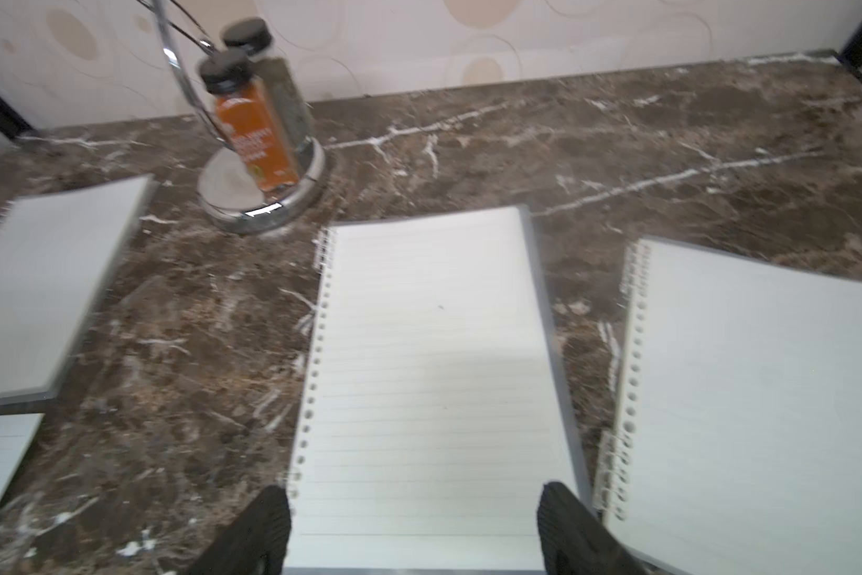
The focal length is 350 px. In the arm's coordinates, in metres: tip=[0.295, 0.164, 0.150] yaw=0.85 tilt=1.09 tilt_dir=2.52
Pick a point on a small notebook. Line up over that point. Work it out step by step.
Small notebook: at (438, 435)
Spot straight below the gripper: (454, 538)
Error right in the image: about -0.007 m
Error up in the image: about 0.054 m
Image right, in the arm's axes = (cos(yaw), sin(yaw)) = (cos(0.85), sin(0.85)) = (0.660, 0.751)
Image up, in the arm's axes = (-sin(yaw), cos(yaw)) = (-0.751, 0.660)
Move = error right * image right + error up * image up = -0.007 * (0.660, 0.751) + 0.054 * (-0.751, 0.660) = (-0.045, 0.030) m
Target = tip + move = (0.295, 0.164) + (-0.045, 0.030) = (0.250, 0.194) m
Distance to move = sqrt((-0.045)^2 + 0.030^2) = 0.054 m
Lined up to begin with (within 0.02 m)? 0.054 >= 0.02, so no
